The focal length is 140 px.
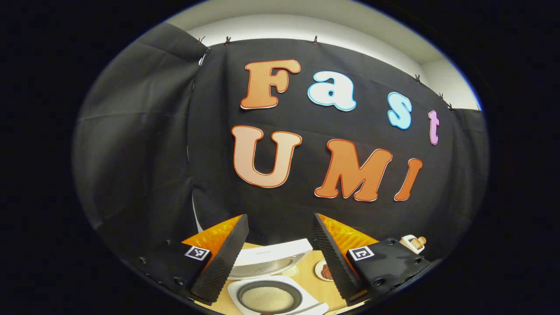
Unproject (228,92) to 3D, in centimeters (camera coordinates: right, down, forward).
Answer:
(-23.2, -33.5, 53.9)

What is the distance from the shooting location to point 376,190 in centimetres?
55.0

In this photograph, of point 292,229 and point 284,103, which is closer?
point 284,103

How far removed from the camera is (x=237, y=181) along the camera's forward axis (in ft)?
1.98

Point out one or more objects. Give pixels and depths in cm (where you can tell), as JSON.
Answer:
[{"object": "white rice cooker", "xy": [280, 306]}, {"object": "plate", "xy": [325, 271]}, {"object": "lid", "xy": [271, 258], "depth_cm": 19.9}]

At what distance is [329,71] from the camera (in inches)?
19.46

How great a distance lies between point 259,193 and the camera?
0.60m

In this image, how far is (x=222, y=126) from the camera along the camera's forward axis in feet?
1.88

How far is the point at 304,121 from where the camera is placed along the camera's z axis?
0.53 metres

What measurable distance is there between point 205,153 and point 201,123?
0.17 m

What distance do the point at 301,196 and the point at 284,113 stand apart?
0.40 meters

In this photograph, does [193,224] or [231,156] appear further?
[193,224]

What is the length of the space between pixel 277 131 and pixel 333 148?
0.24 meters

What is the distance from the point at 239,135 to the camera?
0.56 meters

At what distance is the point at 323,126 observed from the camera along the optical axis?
20.85 inches

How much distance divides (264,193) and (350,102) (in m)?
0.59

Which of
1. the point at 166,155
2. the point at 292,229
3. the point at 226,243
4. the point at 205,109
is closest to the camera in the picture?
the point at 226,243

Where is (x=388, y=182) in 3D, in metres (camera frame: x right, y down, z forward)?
(0.544, 0.142, 0.538)
